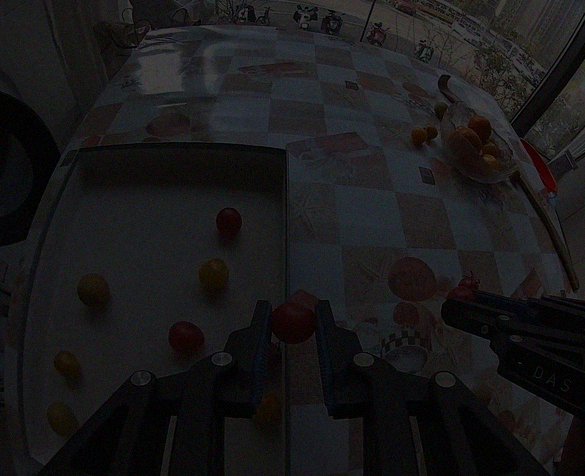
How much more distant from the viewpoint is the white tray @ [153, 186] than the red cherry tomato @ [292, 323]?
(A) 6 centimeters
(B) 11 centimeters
B
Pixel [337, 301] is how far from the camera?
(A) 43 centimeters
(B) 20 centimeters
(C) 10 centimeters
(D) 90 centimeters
B
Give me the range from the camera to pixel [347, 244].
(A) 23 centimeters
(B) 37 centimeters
A
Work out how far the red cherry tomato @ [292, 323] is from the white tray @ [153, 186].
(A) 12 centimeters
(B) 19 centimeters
B
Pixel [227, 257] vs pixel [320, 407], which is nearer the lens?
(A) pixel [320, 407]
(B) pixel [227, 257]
A
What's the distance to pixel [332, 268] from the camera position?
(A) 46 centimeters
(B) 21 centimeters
B
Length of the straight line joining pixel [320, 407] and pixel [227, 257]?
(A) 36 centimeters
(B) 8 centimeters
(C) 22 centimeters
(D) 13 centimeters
D
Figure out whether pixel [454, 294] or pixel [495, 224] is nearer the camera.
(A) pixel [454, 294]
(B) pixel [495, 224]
A
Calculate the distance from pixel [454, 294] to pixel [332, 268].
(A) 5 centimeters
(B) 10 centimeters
B
